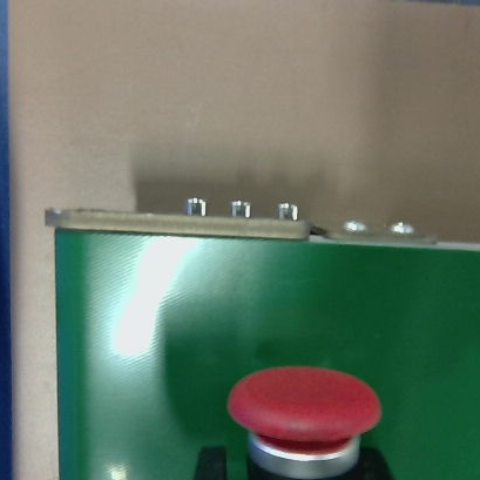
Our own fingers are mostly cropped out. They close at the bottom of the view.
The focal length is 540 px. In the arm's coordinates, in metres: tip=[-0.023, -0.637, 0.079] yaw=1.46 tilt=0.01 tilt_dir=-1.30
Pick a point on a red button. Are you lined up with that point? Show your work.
Red button: pixel (292, 404)
Spot straight below the gripper: (297, 479)
Error right in the image ~ -0.002 m
Error up in the image ~ 0.029 m
Image right, in the arm's axes = (cos(yaw), sin(yaw)) = (cos(1.46), sin(1.46)) = (0.111, 0.994)
Image up, in the arm's axes = (-sin(yaw), cos(yaw)) = (-0.994, 0.111)
Move = error right * image right + error up * image up = -0.002 * (0.111, 0.994) + 0.029 * (-0.994, 0.111) = (-0.029, 0.001) m
New position = tip + move = (-0.023, -0.637) + (-0.029, 0.001) = (-0.052, -0.636) m
Distance to move = sqrt((-0.029)**2 + 0.001**2) = 0.029 m
Lined up (within 0.02 m)? 0.029 >= 0.02, so no
